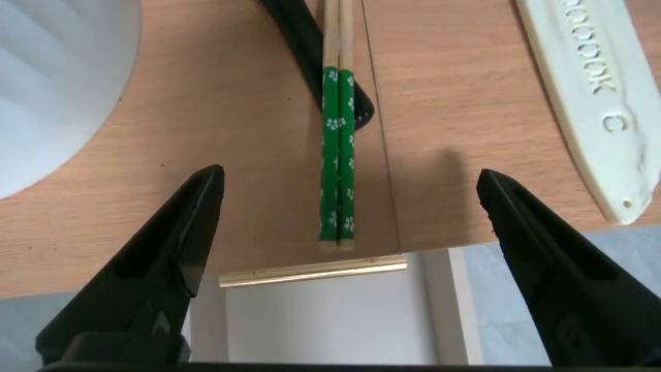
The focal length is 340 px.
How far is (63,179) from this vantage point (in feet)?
0.57

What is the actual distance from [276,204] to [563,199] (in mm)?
142

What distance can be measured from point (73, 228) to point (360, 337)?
1.403ft

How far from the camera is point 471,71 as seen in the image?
0.18 m

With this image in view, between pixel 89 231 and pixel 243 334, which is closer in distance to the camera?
pixel 89 231

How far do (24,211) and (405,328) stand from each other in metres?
0.46

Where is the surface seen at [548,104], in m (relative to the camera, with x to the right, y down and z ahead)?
(0.116, -0.043, 0.177)

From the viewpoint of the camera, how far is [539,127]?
0.17 m

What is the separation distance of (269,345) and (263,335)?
17 mm

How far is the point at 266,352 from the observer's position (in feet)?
1.67

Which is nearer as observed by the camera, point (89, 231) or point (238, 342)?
point (89, 231)

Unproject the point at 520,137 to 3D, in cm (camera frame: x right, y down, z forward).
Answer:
(9.9, -2.5, 17.4)

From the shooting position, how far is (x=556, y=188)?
0.554 ft

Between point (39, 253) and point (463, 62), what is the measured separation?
0.24 metres

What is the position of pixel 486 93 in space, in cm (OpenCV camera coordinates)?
(8.3, -4.8, 17.8)

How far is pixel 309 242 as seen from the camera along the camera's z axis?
0.524ft

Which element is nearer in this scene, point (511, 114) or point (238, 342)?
point (511, 114)

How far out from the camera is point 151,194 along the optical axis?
16.8 centimetres

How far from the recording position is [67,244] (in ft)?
0.55

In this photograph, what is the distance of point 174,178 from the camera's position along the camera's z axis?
165 millimetres
